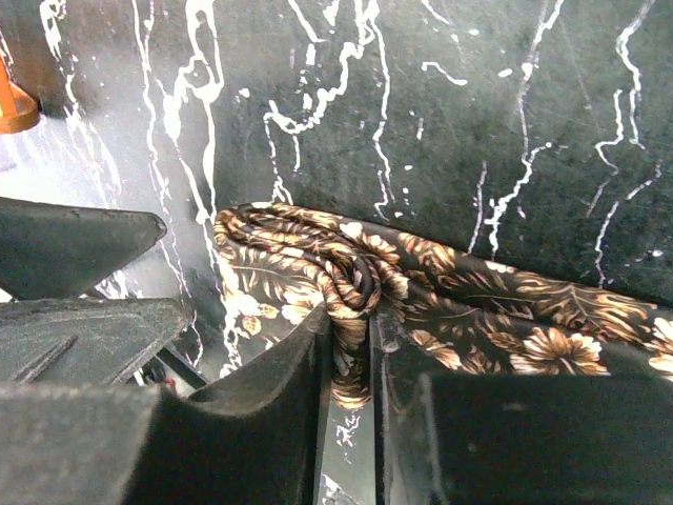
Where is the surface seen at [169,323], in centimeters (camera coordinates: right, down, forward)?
(-5.8, 2.5, 16.5)

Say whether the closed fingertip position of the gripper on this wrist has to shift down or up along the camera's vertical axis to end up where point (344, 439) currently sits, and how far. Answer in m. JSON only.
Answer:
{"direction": "down", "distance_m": 0.077}

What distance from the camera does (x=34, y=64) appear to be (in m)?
0.291

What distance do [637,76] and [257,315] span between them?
13.0 centimetres

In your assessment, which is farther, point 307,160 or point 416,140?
point 307,160

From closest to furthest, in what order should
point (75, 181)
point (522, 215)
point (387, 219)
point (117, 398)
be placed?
point (117, 398) → point (522, 215) → point (387, 219) → point (75, 181)

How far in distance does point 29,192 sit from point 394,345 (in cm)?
42.5

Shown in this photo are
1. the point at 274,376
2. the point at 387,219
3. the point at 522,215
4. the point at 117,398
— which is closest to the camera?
the point at 117,398

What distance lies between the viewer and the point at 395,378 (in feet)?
0.267

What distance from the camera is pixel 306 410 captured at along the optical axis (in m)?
0.095

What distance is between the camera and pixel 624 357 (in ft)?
0.350

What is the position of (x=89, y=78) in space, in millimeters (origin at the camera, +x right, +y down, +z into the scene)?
(-129, -92, 251)

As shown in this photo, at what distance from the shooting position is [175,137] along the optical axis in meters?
0.219

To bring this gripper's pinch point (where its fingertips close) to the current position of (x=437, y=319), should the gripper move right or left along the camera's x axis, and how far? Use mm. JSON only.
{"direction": "right", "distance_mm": 26}

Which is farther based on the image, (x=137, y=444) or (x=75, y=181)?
(x=75, y=181)

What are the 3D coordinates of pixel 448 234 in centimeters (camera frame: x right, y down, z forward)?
(3.4, -0.6, 13.7)

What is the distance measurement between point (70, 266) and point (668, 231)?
247 millimetres

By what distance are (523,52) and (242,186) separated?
129 mm

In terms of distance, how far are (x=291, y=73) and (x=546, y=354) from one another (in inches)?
4.65

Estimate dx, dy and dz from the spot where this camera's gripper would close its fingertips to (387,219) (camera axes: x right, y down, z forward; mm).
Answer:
(13, -30, 2)

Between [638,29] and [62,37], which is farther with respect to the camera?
[62,37]

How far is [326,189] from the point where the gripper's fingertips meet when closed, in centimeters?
4.5

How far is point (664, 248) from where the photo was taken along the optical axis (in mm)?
98

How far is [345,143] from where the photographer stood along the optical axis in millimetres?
150

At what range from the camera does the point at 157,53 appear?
0.657 feet

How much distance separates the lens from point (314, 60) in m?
0.145
